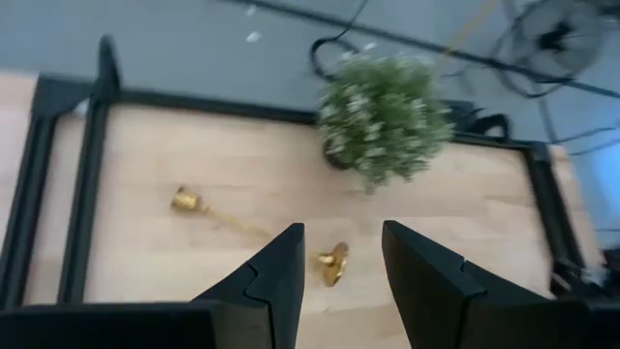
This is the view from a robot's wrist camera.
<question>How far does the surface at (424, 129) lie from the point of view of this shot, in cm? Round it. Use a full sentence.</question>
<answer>The surface at (424, 129) lies at roughly 37 centimetres from the camera.</answer>
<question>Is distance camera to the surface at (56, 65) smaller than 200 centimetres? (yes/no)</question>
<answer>Yes.</answer>
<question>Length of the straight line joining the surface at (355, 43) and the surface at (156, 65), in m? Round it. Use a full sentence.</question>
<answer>The vector from the surface at (355, 43) to the surface at (156, 65) has a length of 1.09 metres.</answer>
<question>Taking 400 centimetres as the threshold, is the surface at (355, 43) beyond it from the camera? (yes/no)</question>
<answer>No.</answer>
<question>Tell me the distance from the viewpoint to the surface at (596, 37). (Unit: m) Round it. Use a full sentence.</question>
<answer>The camera sees the surface at (596, 37) at a depth of 1.91 metres.</answer>
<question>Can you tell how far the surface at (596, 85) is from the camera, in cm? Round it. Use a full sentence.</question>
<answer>The surface at (596, 85) lies at roughly 276 centimetres from the camera.</answer>
